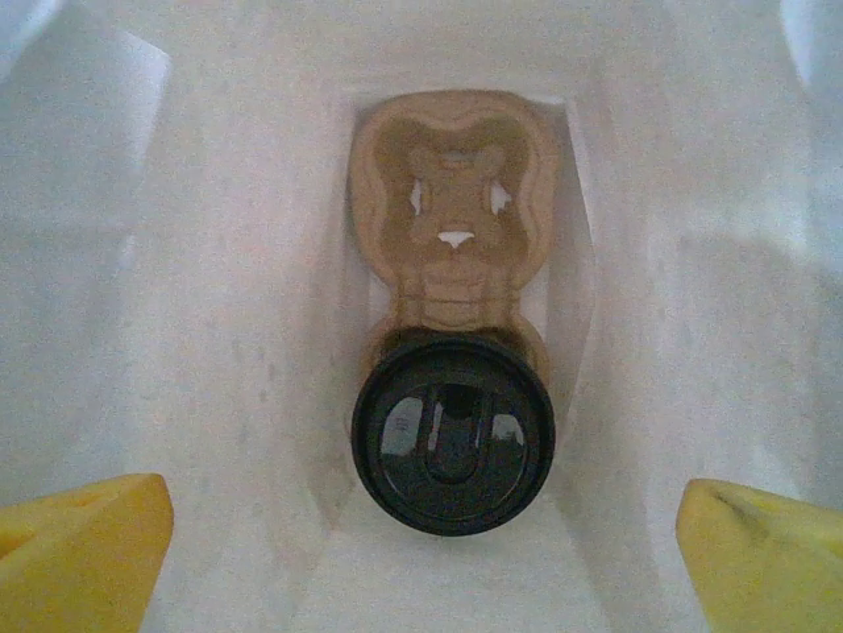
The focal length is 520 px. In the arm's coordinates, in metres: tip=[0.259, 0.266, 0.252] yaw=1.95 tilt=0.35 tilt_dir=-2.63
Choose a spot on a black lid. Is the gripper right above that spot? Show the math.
Black lid: at (452, 429)
Going straight down, the gripper lands at: (439, 363)
Error right in the image ≈ 0.005 m
Error up in the image ≈ -0.027 m
Image right, in the arm's axes = (cos(yaw), sin(yaw)) = (cos(1.95), sin(1.95)) = (-0.370, 0.929)
Image up, in the arm's axes = (-sin(yaw), cos(yaw)) = (-0.929, -0.370)
Move = error right × image right + error up × image up = 0.005 × (-0.370, 0.929) + (-0.027) × (-0.929, -0.370) = (0.023, 0.015) m
New position = tip + move = (0.259, 0.266) + (0.023, 0.015) = (0.282, 0.281) m
Distance to move = √(0.023² + 0.015²) = 0.027 m
Lined up (within 0.02 m)? 0.027 ≥ 0.02, so no
